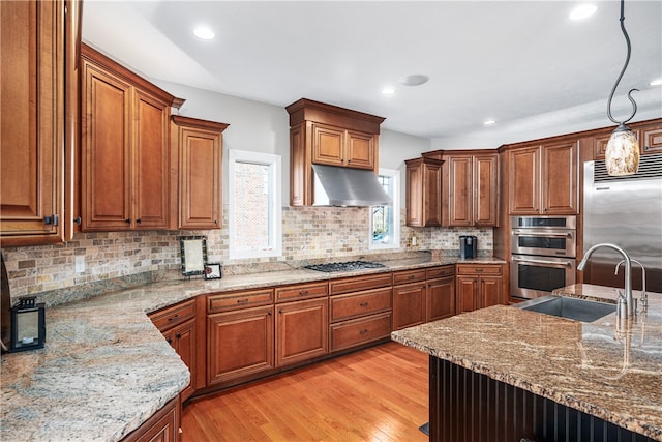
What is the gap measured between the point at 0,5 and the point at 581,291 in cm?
355

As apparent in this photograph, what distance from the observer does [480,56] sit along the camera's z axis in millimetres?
2779

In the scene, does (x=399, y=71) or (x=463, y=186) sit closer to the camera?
(x=399, y=71)

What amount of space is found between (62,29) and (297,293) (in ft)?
8.79

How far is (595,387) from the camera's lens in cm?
119

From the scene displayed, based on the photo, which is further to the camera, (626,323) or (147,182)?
(147,182)

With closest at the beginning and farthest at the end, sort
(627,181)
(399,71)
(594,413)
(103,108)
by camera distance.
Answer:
(594,413) → (103,108) → (399,71) → (627,181)

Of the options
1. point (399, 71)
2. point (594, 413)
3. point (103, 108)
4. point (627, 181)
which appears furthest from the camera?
point (627, 181)

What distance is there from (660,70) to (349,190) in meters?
2.97

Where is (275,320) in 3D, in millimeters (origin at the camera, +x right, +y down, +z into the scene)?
(-521, 935, 3289)

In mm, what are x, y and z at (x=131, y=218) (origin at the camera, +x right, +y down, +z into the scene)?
(-1419, -15, 2490)

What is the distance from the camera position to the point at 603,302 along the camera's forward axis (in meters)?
2.42

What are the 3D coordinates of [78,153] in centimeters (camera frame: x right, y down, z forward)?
(-153, -41, 211)

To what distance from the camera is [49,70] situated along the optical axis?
1159 millimetres

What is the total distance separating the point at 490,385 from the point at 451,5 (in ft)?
6.95

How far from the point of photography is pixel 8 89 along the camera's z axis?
106 centimetres

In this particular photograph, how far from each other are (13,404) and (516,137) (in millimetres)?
5857

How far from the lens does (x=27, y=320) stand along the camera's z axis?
1.56 metres

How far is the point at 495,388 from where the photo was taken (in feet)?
5.07

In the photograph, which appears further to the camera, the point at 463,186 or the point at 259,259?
the point at 463,186

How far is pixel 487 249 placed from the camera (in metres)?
5.40

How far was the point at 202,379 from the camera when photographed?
2873mm

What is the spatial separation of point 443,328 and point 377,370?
6.14ft
